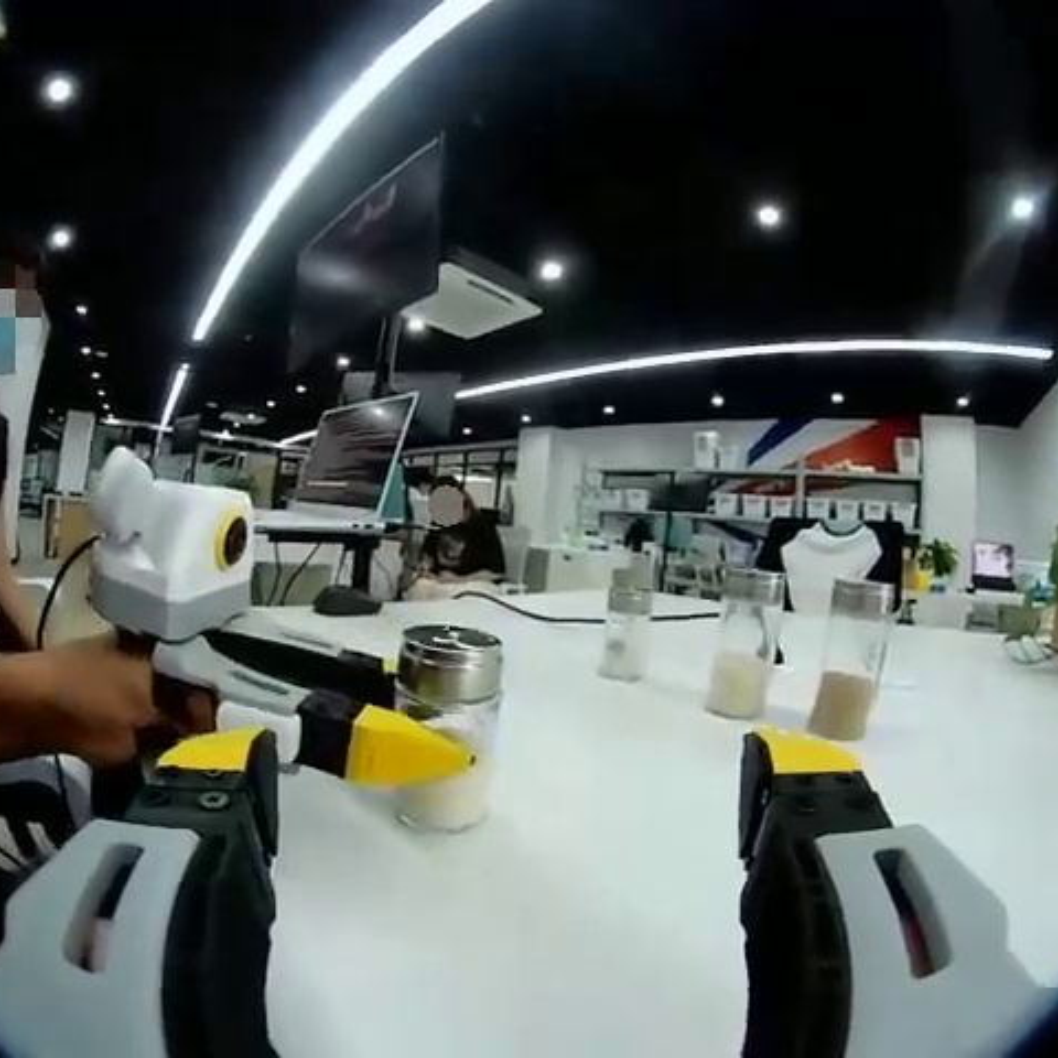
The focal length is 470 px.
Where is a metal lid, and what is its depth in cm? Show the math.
Pixel: (452, 662)
Opposite edges: (400, 665), (501, 665)
Size in pixels = 501 − 400 = 101 px
True size ≈ 4.0 cm
Distance from the camera = focal length × true size / size in pixels = 470 × 4.0 / 101 = 18.6 cm
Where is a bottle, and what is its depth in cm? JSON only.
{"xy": [750, 618], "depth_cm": 32.4}
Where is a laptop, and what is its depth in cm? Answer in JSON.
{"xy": [353, 457], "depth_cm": 85.0}
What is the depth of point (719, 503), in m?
4.978
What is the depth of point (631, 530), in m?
5.579
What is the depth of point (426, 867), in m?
0.148
